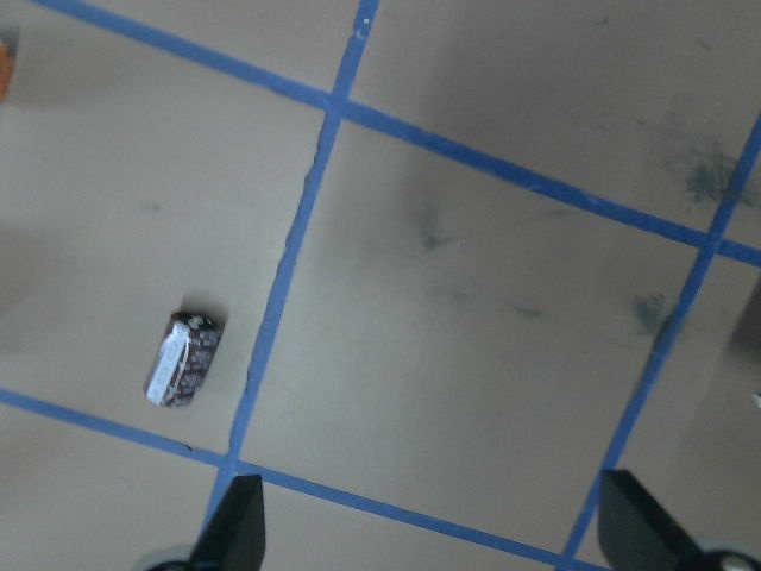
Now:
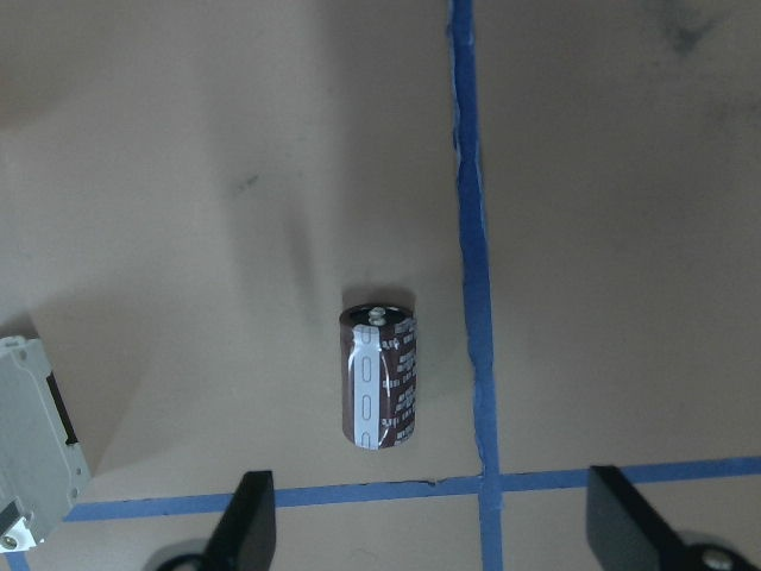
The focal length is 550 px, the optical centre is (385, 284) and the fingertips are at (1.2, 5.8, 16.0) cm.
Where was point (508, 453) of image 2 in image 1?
[248, 447]
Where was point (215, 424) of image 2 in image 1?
[60, 349]
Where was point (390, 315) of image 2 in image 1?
[203, 324]
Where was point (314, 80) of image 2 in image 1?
[218, 168]
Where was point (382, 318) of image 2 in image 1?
[197, 324]
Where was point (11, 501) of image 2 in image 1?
out of view
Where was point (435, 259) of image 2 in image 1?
[249, 303]
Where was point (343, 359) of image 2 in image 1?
[161, 339]
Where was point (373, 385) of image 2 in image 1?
[172, 363]
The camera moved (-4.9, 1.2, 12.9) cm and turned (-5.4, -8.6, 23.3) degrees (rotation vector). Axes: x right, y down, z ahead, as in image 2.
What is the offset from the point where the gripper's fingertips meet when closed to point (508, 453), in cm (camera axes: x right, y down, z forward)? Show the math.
In image 1: (248, 447)
Lens distortion: small
With the camera's turn undone = (248, 447) rotated by (5.4, 8.6, -23.3) degrees = (395, 414)
Parallax in x = 395 - 508 = -113 px
Pixels from centre = 395 - 385 = 10 px
Depth = (focal length × move right - pixels from centre × move ahead) / parallax = (550 × (-4.9) - 10 × 12.9) / (-113) = (-2695 - 129) / (-113) = -2824 / (-113) = 25.0 cm
Right of the camera = (x - centre x) × depth / focal length = (508 - 385) × 25.0 / 550 = 5.6 cm
Down from the camera = (y - centre y) × depth / focal length = (453 - 284) × 25.0 / 550 = 7.7 cm
From the fingertips = (right, down, depth) - fingertips = (5.6, 7.7, 25.0) - (1.2, 5.8, 16.0) = (4.4, 1.9, 9.0) cm
Between the fingers? no
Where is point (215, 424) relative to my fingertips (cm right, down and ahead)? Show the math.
In image 1: (60, 349)
Lens distortion: small
With the camera's turn undone = (60, 349) rotated by (5.4, 8.6, -23.3) degrees = (202, 393)
Parallax in y = 393 - 424 = -31 px
Pixels from centre = 393 - 284 = 109 px
Depth = (focal length × move down - pixels from centre × move ahead) / parallax = (550 × 1.2 - 109 × 12.9) / (-31) = (660 - 1406.1) / (-31) = -746.1 / (-31) = 24.1 cm
Right of the camera = (x - centre x) × depth / focal length = (215 - 385) × 24.1 / 550 = -7.4 cm
Down from the camera = (y - centre y) × depth / focal length = (424 - 284) × 24.1 / 550 = 6.1 cm
From the fingertips = (right, down, depth) - fingertips = (-7.4, 6.1, 24.1) - (1.2, 5.8, 16.0) = (-8.6, 0.3, 8.1) cm
Between the fingers? no
